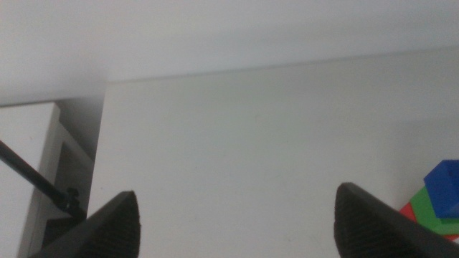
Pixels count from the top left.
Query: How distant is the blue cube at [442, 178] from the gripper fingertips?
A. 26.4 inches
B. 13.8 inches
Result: B. 13.8 inches
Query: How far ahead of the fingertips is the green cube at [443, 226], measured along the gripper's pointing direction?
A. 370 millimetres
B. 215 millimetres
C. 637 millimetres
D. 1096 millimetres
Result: B. 215 millimetres
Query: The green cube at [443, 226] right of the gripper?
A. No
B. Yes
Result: B. Yes
